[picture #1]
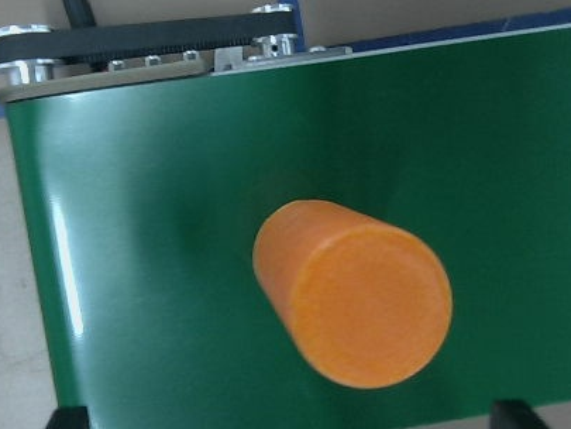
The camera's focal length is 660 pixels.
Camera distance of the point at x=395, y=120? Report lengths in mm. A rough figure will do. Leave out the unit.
228

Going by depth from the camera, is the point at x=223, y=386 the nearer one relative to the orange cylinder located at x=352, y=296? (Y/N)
N.

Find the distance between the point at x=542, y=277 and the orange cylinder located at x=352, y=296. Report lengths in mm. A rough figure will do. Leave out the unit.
109

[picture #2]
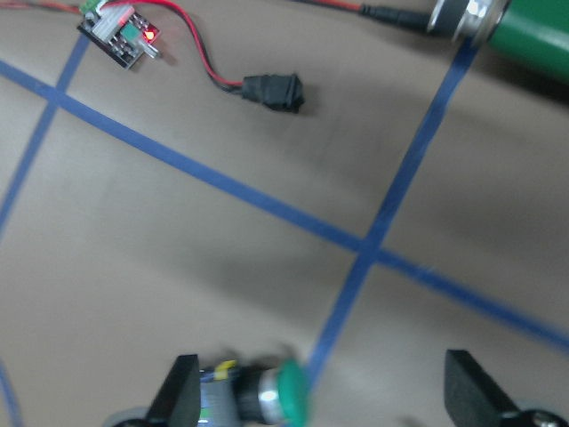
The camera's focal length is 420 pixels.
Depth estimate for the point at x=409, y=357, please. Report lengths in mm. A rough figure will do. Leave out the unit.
248

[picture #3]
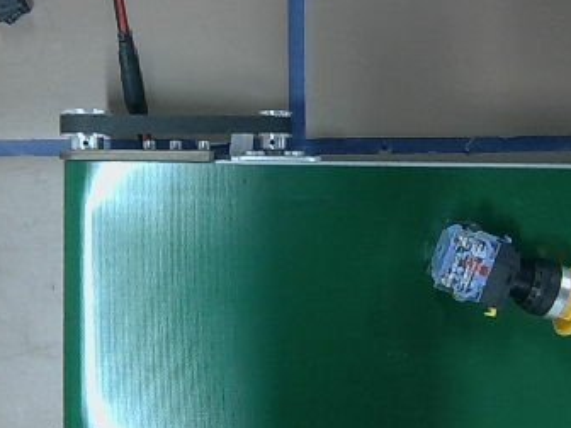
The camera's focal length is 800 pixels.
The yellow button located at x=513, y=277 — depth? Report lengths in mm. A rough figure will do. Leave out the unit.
393

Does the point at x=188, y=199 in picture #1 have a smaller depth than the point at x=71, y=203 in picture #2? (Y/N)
Y.

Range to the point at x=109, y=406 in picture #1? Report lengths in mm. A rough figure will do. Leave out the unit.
232

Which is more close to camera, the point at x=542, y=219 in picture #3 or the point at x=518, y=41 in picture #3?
point at x=542, y=219 in picture #3

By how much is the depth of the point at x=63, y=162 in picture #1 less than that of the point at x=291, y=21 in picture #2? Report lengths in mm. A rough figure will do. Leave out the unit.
38

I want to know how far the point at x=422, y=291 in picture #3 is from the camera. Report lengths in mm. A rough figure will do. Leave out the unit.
400

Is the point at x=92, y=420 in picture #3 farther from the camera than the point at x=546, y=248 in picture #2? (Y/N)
Y.

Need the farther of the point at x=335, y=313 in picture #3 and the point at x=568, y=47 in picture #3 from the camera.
point at x=568, y=47 in picture #3

